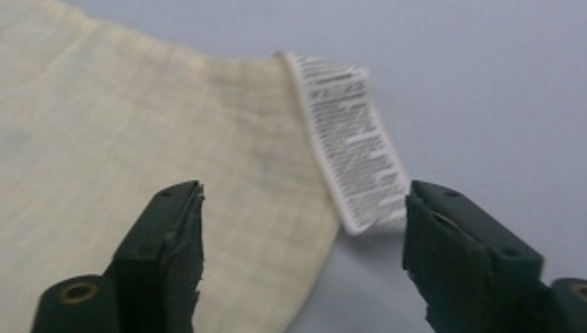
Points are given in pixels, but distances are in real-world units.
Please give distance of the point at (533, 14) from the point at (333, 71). ~4.2 in.
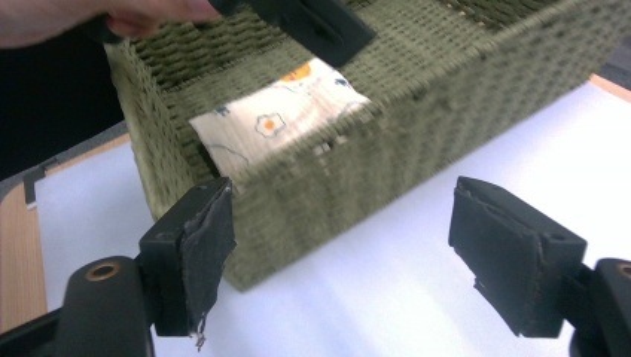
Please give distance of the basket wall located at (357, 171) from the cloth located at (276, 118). ~5.1 in.
